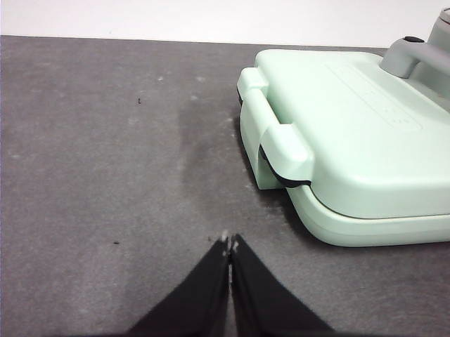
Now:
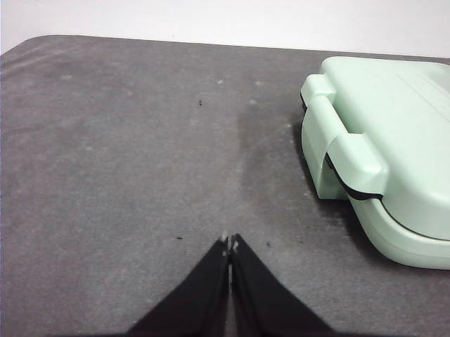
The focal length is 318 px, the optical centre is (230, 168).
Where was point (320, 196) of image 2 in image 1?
[260, 187]
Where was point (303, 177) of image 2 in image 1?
[244, 170]
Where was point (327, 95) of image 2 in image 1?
[260, 88]
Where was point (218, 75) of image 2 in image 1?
[158, 72]
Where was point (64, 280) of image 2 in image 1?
out of view
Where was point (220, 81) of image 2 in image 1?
[160, 78]
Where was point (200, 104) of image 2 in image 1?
[139, 102]
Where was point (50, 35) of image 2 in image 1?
out of view
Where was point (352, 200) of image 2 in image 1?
[287, 188]
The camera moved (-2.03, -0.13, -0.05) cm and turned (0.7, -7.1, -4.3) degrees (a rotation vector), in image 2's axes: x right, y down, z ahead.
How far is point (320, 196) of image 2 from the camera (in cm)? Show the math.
In image 1: (260, 187)
Lens distortion: small
Without the rotation = (260, 187) rotated by (-0.7, 7.1, 4.3) degrees = (299, 195)
Shift in x = 299 - 320 = -21 px
Pixels from centre = 299 - 230 = 69 px
Depth = (focal length * move right - pixels from centre * move ahead) / shift = (318 * (-2.03) - 69 * (-0.05)) / (-21) = (-645.54 - (-3.45)) / (-21) = -642.09 / (-21) = 30.6 cm
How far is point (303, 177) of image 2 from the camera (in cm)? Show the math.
In image 1: (244, 170)
Lens distortion: small
Without the rotation = (244, 170) rotated by (-0.7, 7.1, 4.3) degrees = (284, 176)
Shift in x = 284 - 303 = -19 px
Pixels from centre = 284 - 230 = 54 px
Depth = (focal length * move right - pixels from centre * move ahead) / shift = (318 * (-2.03) - 54 * (-0.05)) / (-19) = (-645.54 - (-2.7)) / (-19) = -642.84 / (-19) = 33.8 cm
